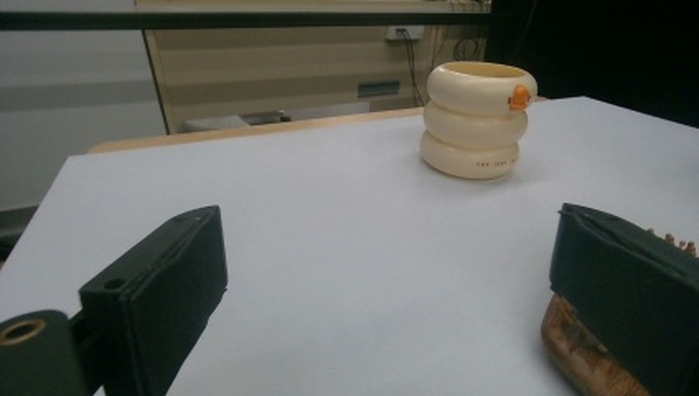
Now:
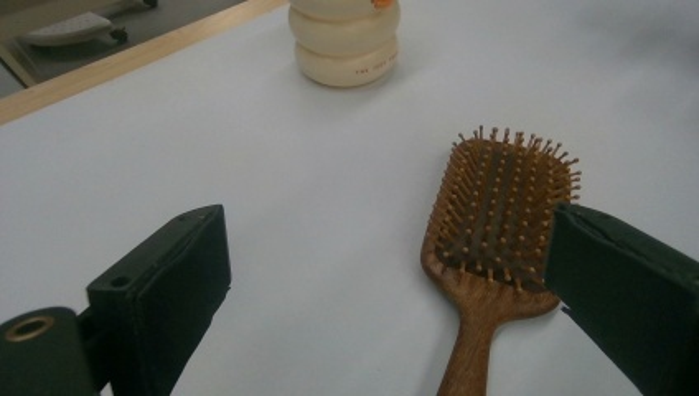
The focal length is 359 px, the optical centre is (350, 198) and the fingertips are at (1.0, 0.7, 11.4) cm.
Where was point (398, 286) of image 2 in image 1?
[507, 359]
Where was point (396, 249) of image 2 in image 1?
[505, 322]
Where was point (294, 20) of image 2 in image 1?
[429, 112]
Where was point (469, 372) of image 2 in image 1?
out of view
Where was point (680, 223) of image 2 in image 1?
out of view
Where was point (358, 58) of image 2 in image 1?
[481, 153]
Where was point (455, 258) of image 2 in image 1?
[588, 340]
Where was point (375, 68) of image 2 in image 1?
[495, 164]
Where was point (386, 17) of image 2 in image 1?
[516, 122]
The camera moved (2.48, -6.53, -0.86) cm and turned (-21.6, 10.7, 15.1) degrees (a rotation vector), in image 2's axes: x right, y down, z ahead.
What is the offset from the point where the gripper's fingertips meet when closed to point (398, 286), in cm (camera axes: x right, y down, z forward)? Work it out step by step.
Same point in image 1: (507, 359)
Lens distortion: small
With the camera's turn undone = (507, 359) rotated by (21.6, -10.7, -15.1) degrees = (440, 179)
Shift in y = 179 - 286 = -107 px
Pixels from centre = 179 - 198 = -19 px
Depth = (focal length * move down - pixels from centre * move ahead) / shift = (359 * (-6.53) - (-19) * (-0.86)) / (-107) = (-2344.27 - 16.34) / (-107) = -2360.61 / (-107) = 22.1 cm
Right of the camera = (x - centre x) * depth / focal length = (398 - 350) * 22.1 / 359 = 3.0 cm
Down from the camera = (y - centre y) * depth / focal length = (286 - 198) * 22.1 / 359 = 5.4 cm
From the fingertips = (right, down, depth) - fingertips = (3.0, 5.4, 22.1) - (1.0, 0.7, 11.4) = (2.0, 4.7, 10.7) cm
Would the fingertips close on that exact spot? no
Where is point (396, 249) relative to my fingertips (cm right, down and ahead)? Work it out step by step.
Same point in image 1: (505, 322)
Lens distortion: small
With the camera's turn undone = (505, 322) rotated by (21.6, -10.7, -15.1) degrees = (434, 149)
Shift in y = 149 - 249 = -100 px
Pixels from centre = 149 - 198 = -49 px
Depth = (focal length * move down - pixels from centre * move ahead) / shift = (359 * (-6.53) - (-49) * (-0.86)) / (-100) = (-2344.27 - 42.14) / (-100) = -2386.41 / (-100) = 23.9 cm
Right of the camera = (x - centre x) * depth / focal length = (396 - 350) * 23.9 / 359 = 3.1 cm
Down from the camera = (y - centre y) * depth / focal length = (249 - 198) * 23.9 / 359 = 3.4 cm
From the fingertips = (right, down, depth) - fingertips = (3.1, 3.4, 23.9) - (1.0, 0.7, 11.4) = (2.1, 2.7, 12.5) cm
Would the fingertips close on that exact spot? no
